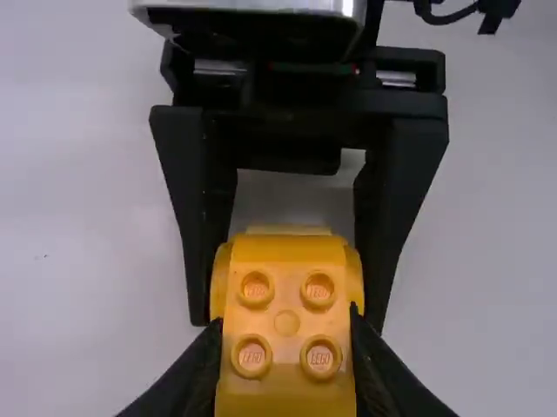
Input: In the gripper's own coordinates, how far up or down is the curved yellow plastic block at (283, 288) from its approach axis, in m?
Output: up 0.016 m
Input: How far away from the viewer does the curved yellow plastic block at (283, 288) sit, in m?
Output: 0.088 m
